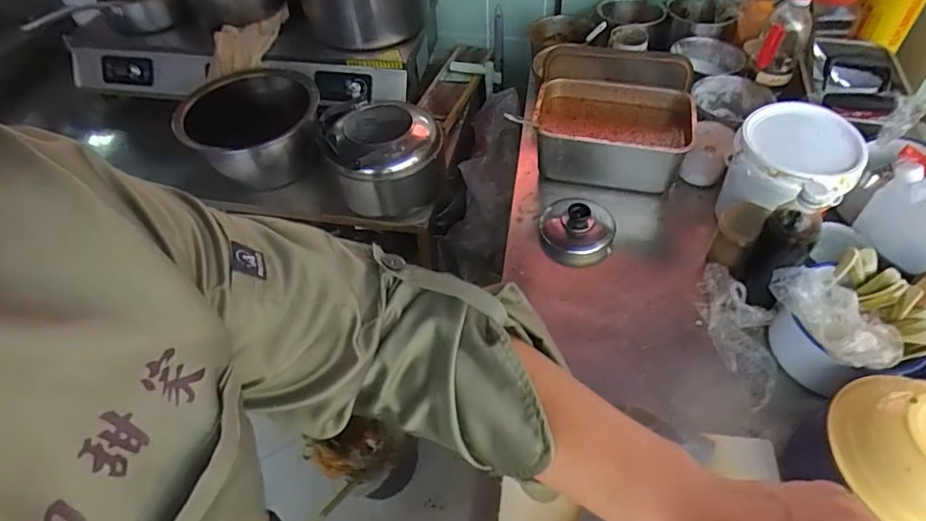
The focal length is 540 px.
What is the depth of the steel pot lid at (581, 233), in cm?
90.7
